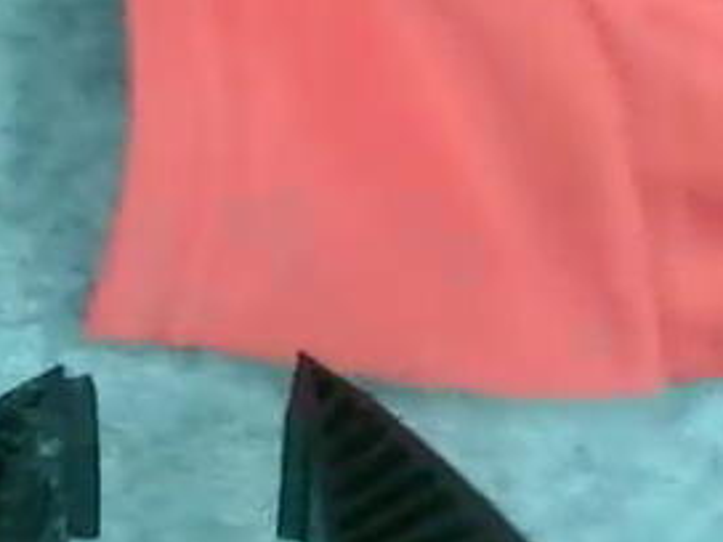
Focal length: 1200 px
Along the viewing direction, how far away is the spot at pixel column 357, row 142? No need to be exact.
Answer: around 20 centimetres
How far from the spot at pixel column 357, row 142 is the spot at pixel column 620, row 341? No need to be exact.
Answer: around 6 centimetres
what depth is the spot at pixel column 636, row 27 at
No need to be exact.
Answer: around 21 centimetres
